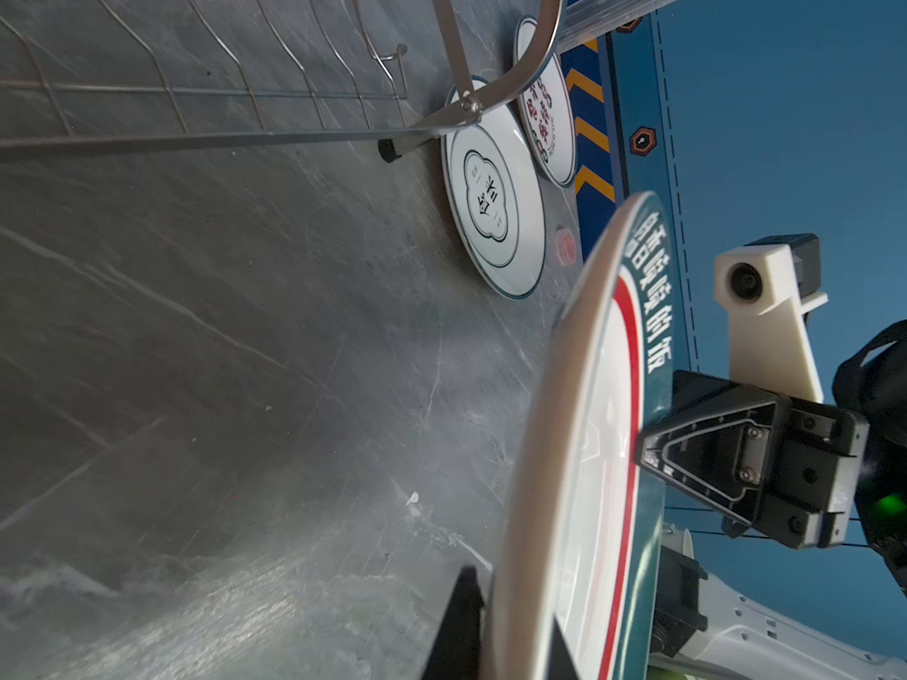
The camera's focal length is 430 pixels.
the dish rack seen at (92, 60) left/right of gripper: left
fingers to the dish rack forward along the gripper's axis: 0.143 meters
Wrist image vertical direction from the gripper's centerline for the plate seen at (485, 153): up
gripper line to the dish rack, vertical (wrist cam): up 0.106 meters
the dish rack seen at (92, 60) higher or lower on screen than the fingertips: higher
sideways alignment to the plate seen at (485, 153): left 0.007 meters
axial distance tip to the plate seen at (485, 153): 0.426 meters
